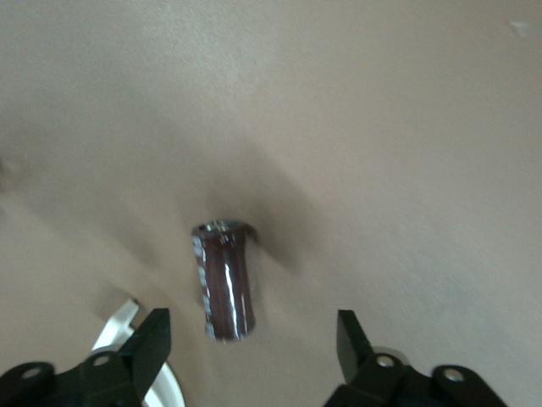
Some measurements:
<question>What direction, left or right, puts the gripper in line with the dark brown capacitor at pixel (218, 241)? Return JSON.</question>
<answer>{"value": "left"}</answer>
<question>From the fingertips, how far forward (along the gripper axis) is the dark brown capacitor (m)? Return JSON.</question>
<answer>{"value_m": 0.009}</answer>
